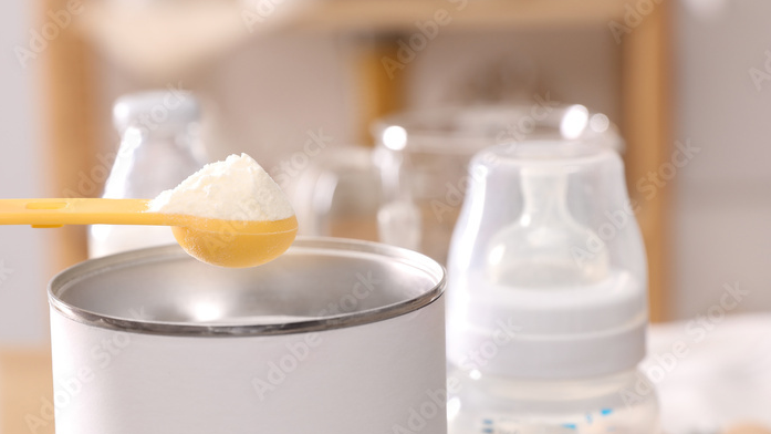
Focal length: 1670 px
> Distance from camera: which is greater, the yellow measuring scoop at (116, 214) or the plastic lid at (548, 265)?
the plastic lid
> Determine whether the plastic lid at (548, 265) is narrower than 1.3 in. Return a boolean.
false
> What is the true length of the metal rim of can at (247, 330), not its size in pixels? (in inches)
4.5 in
